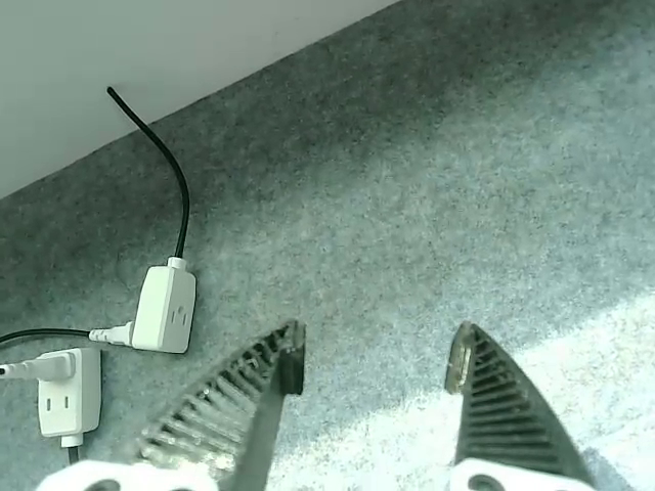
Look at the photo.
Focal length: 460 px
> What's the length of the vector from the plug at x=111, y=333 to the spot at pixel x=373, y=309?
6.3 inches
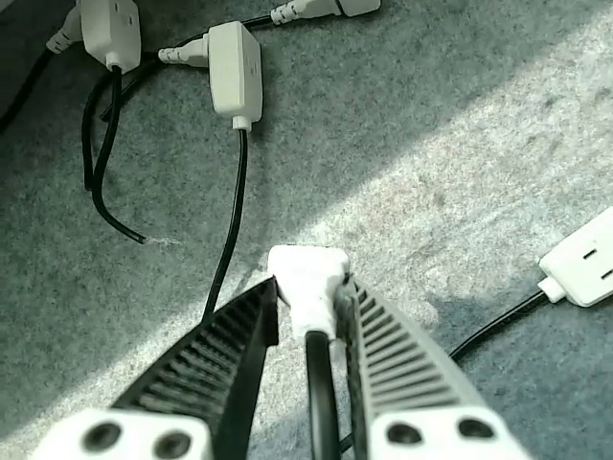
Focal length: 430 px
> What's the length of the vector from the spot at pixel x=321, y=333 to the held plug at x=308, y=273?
0.9 inches
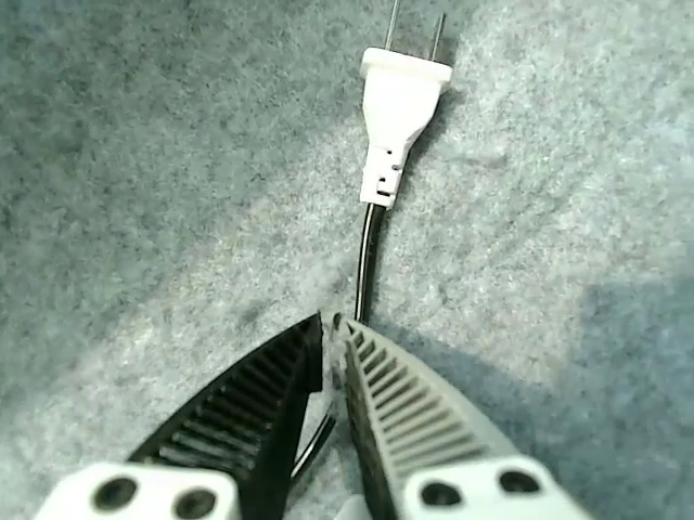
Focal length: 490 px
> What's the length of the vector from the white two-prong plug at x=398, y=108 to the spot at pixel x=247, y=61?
1.8 inches
